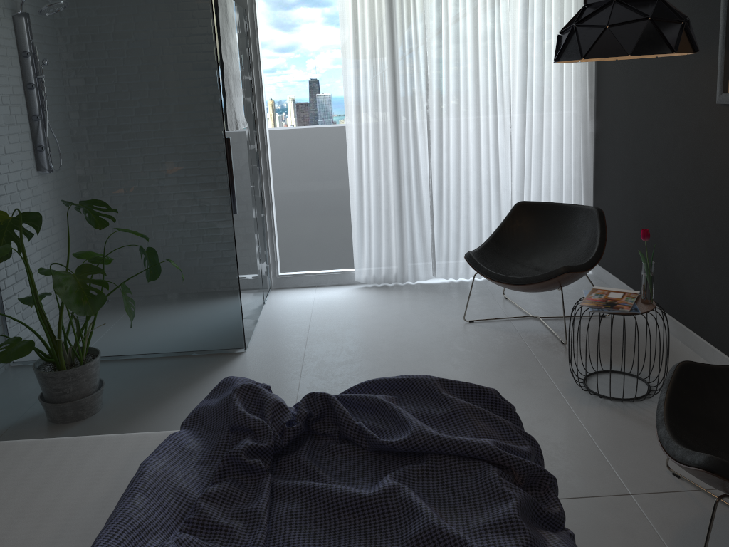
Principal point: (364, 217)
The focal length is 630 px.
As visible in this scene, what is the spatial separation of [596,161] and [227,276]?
2828mm

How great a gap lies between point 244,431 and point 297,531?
1.18 ft

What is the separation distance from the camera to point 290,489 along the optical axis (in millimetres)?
1551

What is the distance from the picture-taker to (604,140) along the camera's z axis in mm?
4515

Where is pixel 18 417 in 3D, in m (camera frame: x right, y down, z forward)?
(-1.72, 0.99, 3.11)

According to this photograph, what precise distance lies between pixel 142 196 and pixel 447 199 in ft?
7.30

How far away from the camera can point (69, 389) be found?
300 cm

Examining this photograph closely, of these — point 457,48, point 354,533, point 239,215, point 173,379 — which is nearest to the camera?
point 354,533

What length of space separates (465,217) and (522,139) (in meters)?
0.72

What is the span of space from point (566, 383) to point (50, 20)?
10.8 ft

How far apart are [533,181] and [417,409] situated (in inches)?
130

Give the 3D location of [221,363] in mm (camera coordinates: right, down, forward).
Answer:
(-821, 840, 3615)

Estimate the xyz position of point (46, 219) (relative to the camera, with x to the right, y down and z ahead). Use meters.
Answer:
(-1.81, 0.01, 3.58)

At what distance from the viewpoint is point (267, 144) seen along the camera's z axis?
473 centimetres

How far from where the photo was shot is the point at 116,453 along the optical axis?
1945 mm

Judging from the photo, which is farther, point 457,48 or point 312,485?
point 457,48

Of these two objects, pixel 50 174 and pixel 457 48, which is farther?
pixel 457 48

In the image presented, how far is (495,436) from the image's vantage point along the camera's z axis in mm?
1697

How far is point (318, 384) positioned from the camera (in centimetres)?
328

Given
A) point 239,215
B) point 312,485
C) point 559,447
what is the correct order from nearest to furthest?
1. point 312,485
2. point 559,447
3. point 239,215

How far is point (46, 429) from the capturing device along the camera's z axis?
9.78 ft

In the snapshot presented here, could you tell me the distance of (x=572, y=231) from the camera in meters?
4.09
